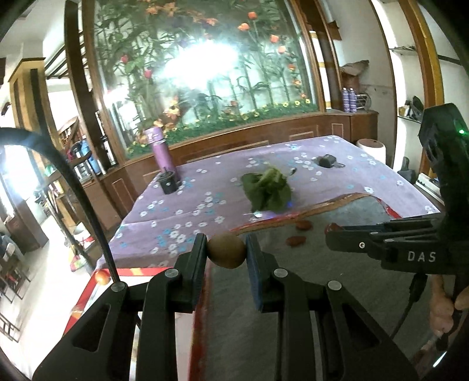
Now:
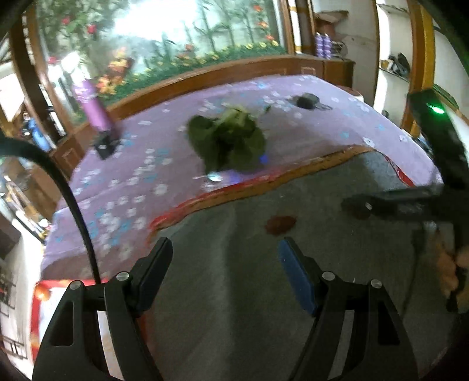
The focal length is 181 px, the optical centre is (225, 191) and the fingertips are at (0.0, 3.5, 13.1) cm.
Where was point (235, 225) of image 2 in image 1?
[269, 241]
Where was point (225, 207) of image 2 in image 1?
[264, 231]
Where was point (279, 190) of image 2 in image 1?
[297, 223]
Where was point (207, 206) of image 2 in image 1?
[252, 229]
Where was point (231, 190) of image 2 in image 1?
[267, 222]
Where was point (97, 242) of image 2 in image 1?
[165, 249]
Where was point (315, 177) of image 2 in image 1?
[322, 215]
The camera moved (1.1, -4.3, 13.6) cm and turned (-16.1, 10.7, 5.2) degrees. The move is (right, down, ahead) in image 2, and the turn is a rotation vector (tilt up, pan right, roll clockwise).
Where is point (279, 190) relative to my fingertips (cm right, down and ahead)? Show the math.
Match in image 1: (297, 223)
Lens distortion: too large to triangulate
Estimated depth ~ 21.6 cm
Right of the camera ~ 6.7 cm
Down from the camera ~ -0.2 cm
Offset = (right, down, depth) - fingertips = (6.7, -0.2, 21.6) - (0.0, 3.5, 13.1) = (6.7, -3.7, 8.5) cm
Between the fingers? no
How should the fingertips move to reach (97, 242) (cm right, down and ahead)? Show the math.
Match in image 1: (165, 249)
Lens distortion: too large to triangulate
Estimated depth ~ 22.8 cm
Right of the camera ~ -20.4 cm
Down from the camera ~ 8.1 cm
Offset = (right, down, depth) - fingertips = (-20.4, 8.1, 22.8) - (0.0, 3.5, 13.1) = (-20.4, 4.6, 9.7) cm
Between the fingers? no
